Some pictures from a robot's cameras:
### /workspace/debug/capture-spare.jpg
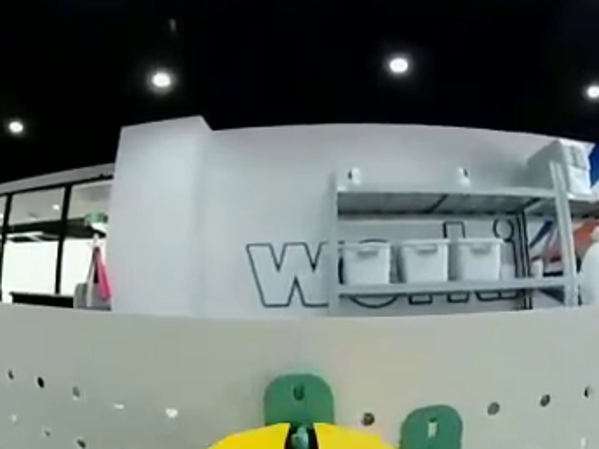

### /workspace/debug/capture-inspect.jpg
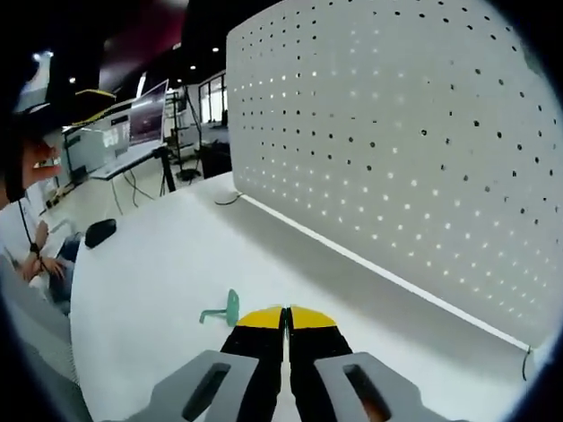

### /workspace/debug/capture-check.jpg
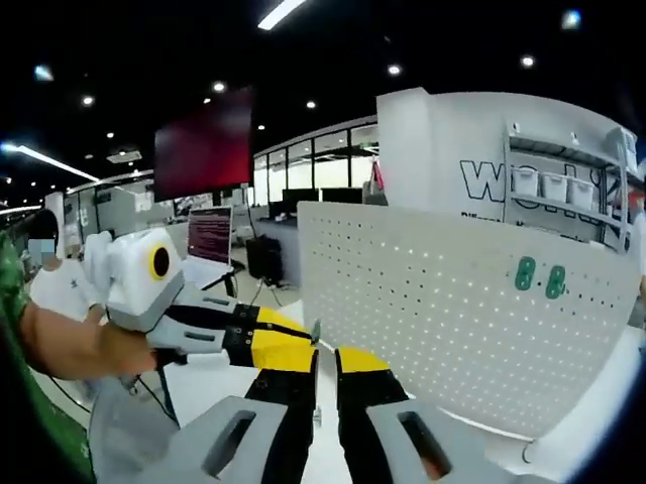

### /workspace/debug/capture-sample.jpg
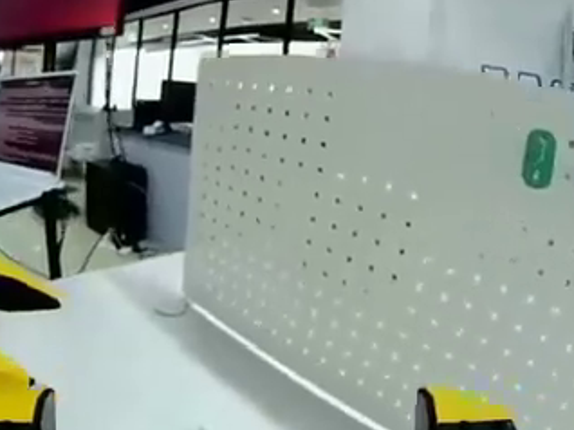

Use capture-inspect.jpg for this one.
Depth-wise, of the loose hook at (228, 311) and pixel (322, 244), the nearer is the loose hook at (228, 311).
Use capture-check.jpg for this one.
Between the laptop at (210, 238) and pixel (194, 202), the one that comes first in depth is the laptop at (210, 238).
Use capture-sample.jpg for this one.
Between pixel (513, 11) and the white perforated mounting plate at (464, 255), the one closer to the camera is the white perforated mounting plate at (464, 255).
